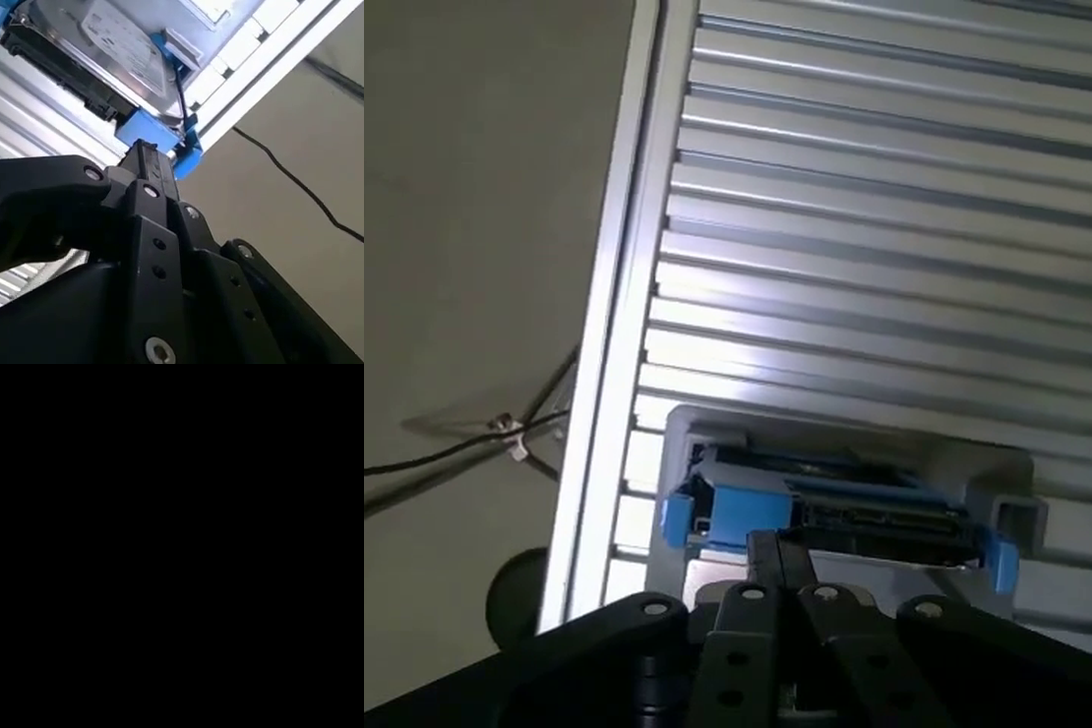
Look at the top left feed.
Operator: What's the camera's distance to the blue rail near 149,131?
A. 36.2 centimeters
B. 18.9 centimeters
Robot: B
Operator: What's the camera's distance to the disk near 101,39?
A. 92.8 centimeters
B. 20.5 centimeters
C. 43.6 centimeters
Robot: B
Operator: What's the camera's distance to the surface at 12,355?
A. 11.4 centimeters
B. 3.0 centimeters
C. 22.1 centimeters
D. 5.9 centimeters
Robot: D
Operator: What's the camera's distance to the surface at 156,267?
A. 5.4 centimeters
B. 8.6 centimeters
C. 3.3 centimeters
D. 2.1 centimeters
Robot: B
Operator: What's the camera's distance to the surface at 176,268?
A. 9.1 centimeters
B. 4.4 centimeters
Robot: A
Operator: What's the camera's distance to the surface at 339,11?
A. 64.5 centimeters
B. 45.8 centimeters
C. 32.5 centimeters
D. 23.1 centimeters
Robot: C
